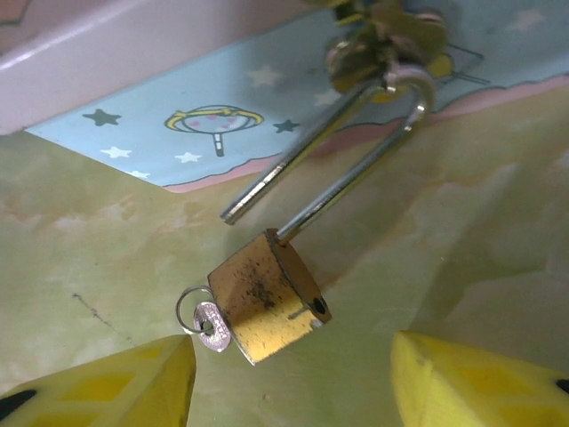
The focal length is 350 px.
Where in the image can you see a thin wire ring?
[189, 308]

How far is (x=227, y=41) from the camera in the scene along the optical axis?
0.059 m

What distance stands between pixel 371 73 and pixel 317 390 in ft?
0.278

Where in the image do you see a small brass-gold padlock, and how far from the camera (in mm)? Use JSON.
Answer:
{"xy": [267, 302], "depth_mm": 92}

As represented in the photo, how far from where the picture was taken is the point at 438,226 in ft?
0.320

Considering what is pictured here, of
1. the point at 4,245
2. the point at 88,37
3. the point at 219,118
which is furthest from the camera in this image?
the point at 4,245

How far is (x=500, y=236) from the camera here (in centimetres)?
9.2

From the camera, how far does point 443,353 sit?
0.076 meters

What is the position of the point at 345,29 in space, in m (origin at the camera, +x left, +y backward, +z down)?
(-0.010, -0.061, -0.032)

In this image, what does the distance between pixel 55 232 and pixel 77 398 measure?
0.099 m

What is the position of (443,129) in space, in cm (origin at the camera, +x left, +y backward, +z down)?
(-4.6, -10.2, -2.5)

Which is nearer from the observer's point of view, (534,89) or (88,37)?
(88,37)

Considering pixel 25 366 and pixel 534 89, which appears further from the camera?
pixel 25 366

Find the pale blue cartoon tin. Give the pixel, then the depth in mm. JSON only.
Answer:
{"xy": [267, 116], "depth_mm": 85}

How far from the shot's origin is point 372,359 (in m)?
0.096

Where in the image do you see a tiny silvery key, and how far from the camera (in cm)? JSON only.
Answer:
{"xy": [212, 326], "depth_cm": 11.0}

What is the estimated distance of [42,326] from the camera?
13.6 centimetres

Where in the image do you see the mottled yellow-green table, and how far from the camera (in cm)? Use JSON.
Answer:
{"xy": [462, 249], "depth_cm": 9.4}

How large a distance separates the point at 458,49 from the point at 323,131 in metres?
0.033

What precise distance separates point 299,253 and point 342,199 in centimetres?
2.1

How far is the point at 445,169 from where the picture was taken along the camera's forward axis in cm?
10.0

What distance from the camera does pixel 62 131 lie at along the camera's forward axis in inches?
3.01
